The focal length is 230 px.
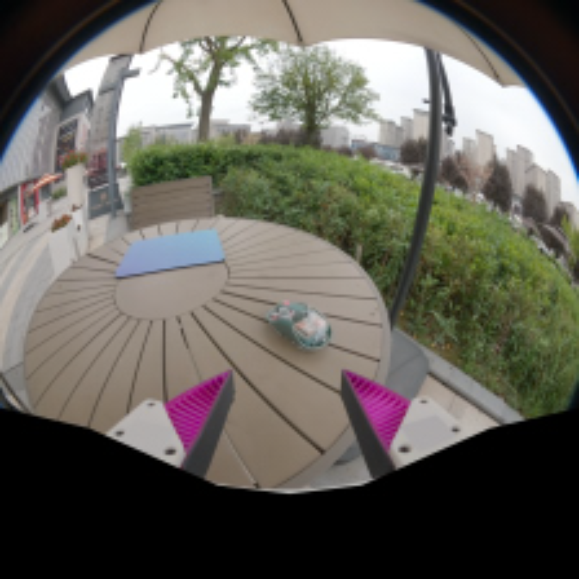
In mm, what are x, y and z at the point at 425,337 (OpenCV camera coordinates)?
(938, 337, 1339)

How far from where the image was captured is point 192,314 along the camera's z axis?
1.085ft

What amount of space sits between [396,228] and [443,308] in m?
0.659

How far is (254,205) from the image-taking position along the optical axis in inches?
96.89

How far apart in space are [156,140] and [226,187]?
3.184 metres

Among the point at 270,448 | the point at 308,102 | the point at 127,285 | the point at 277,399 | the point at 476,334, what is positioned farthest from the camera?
the point at 308,102

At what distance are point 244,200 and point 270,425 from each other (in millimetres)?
2720

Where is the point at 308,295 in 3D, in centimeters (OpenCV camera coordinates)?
(3.3, 1.3, 39.0)

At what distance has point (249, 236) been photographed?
601 millimetres

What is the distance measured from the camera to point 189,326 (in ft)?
0.991

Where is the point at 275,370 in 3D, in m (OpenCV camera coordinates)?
(-0.017, 0.098, 0.258)

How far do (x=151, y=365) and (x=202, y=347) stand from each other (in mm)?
76

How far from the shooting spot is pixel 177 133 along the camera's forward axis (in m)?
3.932

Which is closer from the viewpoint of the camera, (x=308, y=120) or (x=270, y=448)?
(x=270, y=448)

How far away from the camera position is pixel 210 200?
1.141 m

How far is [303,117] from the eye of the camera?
513.5cm

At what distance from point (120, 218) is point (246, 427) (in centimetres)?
476.3

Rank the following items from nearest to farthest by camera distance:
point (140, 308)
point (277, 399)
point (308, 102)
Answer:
point (277, 399) → point (140, 308) → point (308, 102)

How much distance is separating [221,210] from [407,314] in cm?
280.6

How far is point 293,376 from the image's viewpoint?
0.831 feet

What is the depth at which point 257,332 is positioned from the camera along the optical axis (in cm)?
31.0

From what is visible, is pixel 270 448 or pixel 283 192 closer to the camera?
pixel 270 448

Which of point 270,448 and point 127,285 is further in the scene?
point 127,285
